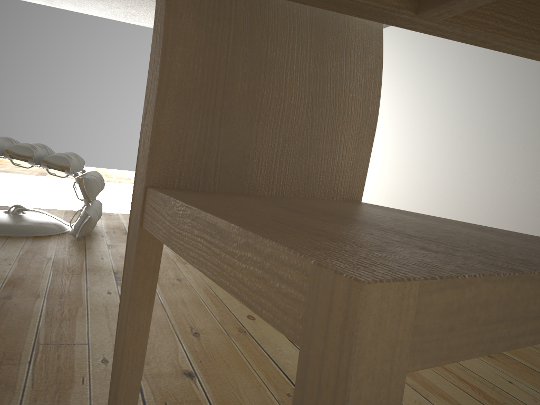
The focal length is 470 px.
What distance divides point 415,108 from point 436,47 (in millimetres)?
726

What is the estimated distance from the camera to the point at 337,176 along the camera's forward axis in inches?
27.9

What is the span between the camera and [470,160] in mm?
4768

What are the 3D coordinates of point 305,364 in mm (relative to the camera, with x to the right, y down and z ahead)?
(18, 91, 241)

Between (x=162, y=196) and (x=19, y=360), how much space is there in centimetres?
74

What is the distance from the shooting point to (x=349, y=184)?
2.38 ft

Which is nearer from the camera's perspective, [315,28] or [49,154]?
[315,28]

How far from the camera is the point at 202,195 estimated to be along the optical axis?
534mm

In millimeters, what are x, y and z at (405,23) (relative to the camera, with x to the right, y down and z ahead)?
(127, -153, 436)

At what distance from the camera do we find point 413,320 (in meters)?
0.23

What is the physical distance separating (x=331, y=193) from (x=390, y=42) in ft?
19.8

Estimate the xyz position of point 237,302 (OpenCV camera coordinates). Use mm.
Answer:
(-110, 381, 1562)

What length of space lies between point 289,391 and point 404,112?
5.28 metres

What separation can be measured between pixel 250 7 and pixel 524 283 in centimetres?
46

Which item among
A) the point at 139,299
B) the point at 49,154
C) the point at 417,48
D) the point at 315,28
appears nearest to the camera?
the point at 139,299

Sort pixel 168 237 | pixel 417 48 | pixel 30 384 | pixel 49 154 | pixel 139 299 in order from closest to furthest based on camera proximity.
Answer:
1. pixel 168 237
2. pixel 139 299
3. pixel 30 384
4. pixel 49 154
5. pixel 417 48

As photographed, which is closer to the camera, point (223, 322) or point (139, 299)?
point (139, 299)

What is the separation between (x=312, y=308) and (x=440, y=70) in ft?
18.3

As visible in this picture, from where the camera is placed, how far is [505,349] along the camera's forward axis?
286 mm

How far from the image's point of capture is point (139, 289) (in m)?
0.58

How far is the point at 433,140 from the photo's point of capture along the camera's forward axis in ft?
17.4

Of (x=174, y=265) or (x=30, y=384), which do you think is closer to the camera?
(x=30, y=384)

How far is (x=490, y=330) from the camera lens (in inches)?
10.8
